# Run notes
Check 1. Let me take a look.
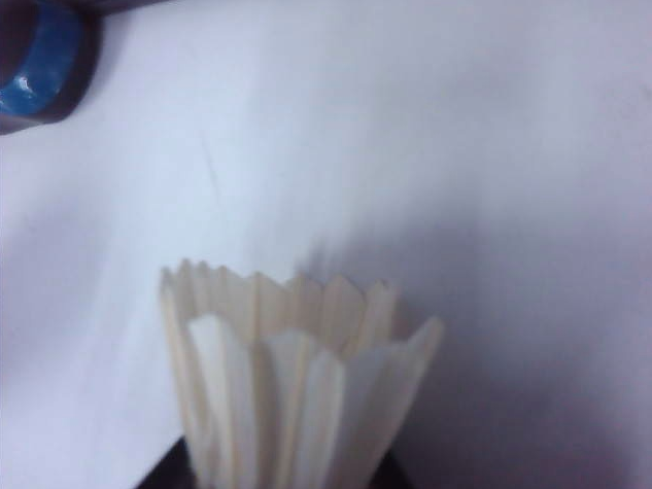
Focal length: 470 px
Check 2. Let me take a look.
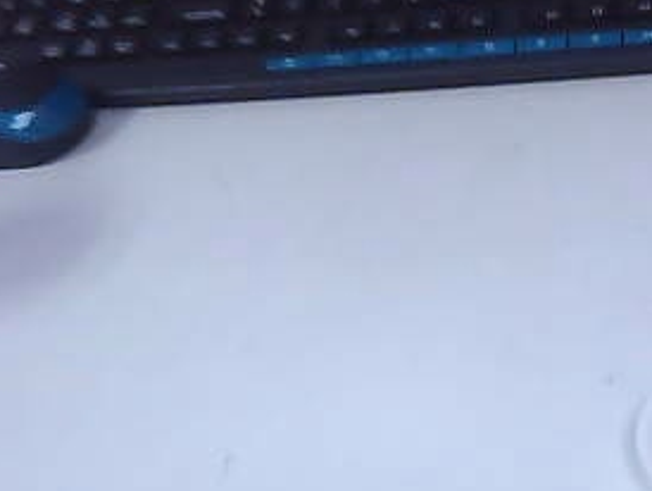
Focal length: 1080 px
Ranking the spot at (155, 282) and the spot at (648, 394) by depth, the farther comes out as the spot at (155, 282).
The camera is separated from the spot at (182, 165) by 47.9 cm.
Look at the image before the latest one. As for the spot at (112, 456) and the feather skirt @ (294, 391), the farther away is the spot at (112, 456).
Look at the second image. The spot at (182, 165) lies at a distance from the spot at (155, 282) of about 8.9 cm.
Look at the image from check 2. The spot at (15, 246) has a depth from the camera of 45.0 cm.
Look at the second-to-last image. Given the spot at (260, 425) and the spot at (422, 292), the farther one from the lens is the spot at (422, 292).
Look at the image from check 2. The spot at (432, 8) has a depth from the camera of 49.3 cm.
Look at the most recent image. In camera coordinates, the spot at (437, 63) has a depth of 47.5 cm.
